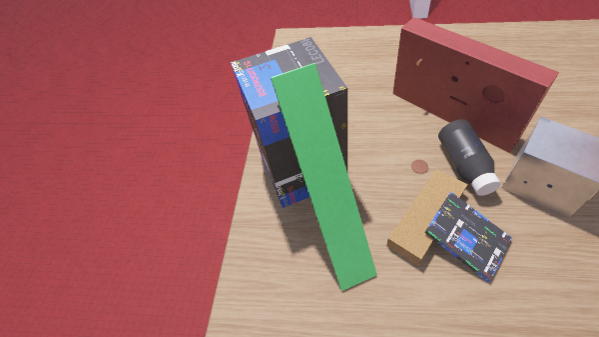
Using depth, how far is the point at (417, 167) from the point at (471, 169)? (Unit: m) Approximately 0.071 m.
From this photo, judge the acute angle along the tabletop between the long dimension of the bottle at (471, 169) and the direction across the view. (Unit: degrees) Approximately 80 deg.
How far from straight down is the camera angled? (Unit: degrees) Approximately 36 deg.
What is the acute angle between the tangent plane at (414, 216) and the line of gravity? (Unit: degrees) Approximately 90 deg.
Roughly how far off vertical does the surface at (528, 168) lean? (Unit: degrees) Approximately 0 deg.
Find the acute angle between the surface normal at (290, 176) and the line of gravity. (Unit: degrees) Approximately 90 deg.
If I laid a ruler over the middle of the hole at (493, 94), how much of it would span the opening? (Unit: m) Approximately 0.028 m.
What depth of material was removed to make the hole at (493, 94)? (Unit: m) Approximately 0.006 m.
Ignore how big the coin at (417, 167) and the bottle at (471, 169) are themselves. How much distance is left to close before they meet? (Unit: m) Approximately 0.029 m.
